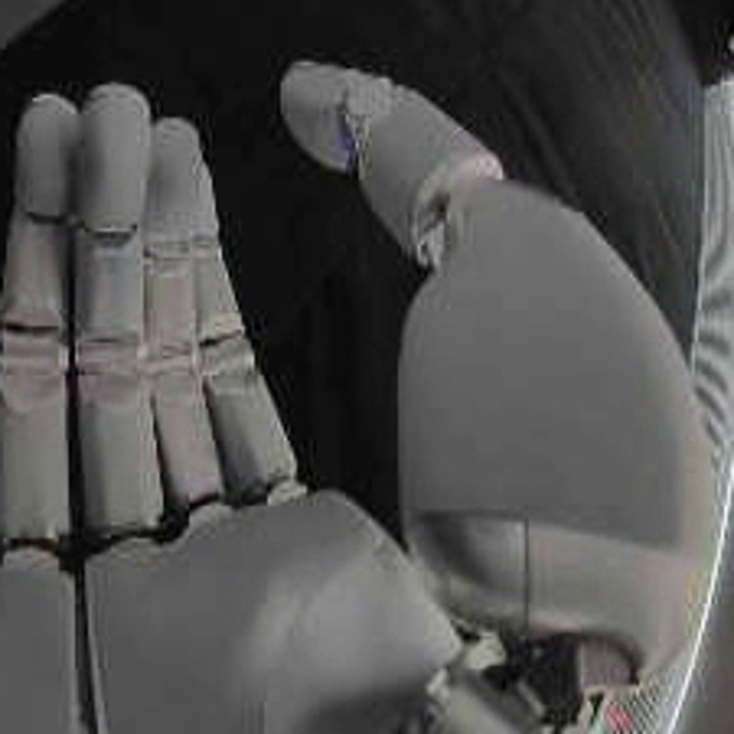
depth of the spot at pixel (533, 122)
955 millimetres
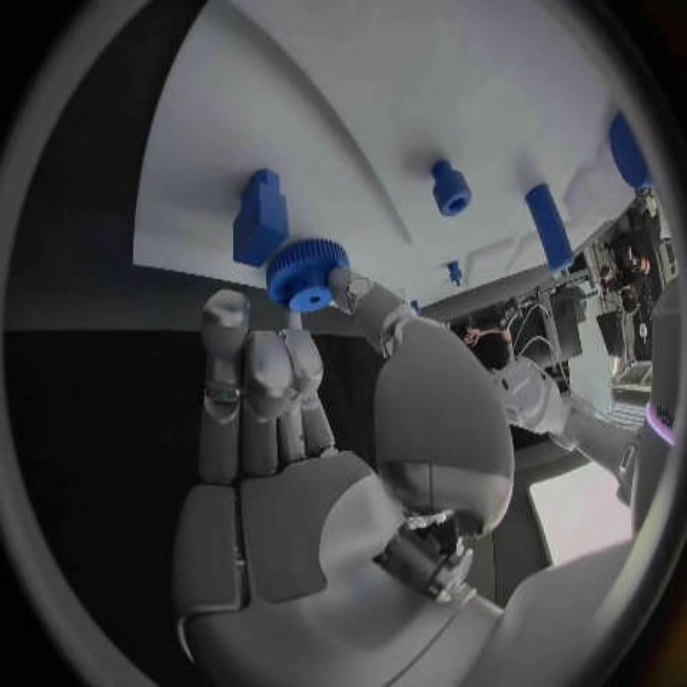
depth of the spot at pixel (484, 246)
150 millimetres
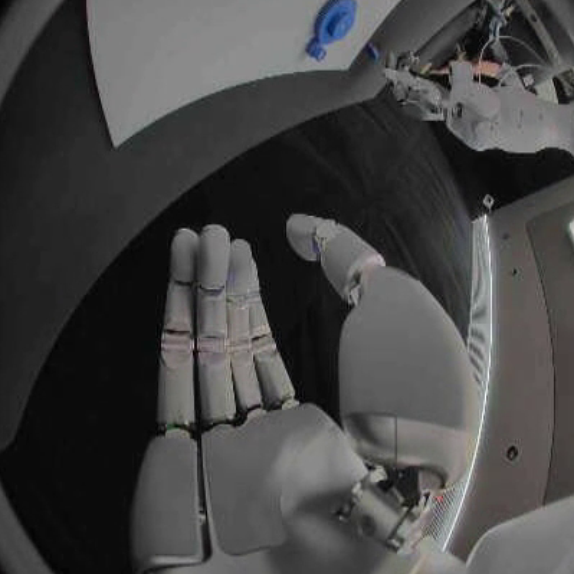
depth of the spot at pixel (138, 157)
142 millimetres
